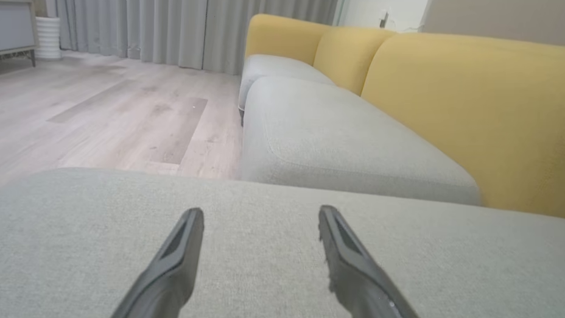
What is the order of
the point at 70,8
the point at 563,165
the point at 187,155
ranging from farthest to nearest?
the point at 70,8
the point at 187,155
the point at 563,165

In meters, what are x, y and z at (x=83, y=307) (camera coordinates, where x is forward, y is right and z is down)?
(0.203, -0.153, 0.113)

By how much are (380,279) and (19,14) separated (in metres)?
3.125

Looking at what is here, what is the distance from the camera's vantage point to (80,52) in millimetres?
3377

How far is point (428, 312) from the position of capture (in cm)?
26.1

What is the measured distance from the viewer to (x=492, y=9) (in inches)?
52.55

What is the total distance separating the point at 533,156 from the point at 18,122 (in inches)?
78.01

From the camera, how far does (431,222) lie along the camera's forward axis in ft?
1.396

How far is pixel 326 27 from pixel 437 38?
1.755 m

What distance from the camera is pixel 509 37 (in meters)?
1.223

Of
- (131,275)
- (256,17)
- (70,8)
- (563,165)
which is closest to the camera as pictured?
(131,275)

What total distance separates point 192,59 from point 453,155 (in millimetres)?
3345

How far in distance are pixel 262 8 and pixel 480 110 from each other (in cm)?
318.0

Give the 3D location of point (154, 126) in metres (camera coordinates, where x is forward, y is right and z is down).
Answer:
(1.629, -0.709, -0.182)

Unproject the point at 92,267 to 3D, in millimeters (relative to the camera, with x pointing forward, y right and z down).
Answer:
(240, -168, 95)

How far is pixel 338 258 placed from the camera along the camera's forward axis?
0.081m

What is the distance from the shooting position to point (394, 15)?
85.58 inches

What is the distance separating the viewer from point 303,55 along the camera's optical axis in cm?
282.1

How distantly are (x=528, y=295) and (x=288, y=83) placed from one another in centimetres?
123.3

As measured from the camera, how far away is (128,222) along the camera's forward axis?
30.6 cm

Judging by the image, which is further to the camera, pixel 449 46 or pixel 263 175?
pixel 449 46

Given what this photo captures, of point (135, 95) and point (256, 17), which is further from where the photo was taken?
point (256, 17)

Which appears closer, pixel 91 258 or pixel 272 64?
pixel 91 258
